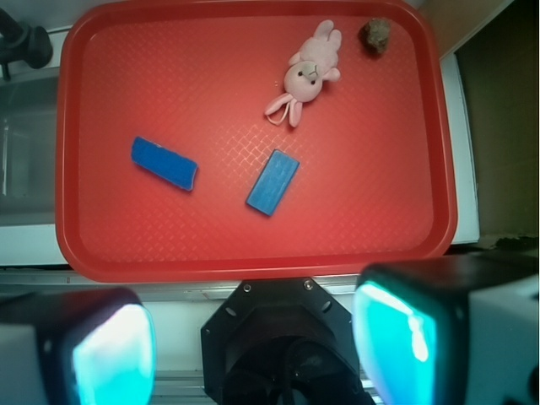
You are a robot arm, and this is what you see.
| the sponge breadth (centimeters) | 3 |
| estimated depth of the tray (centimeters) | 28 |
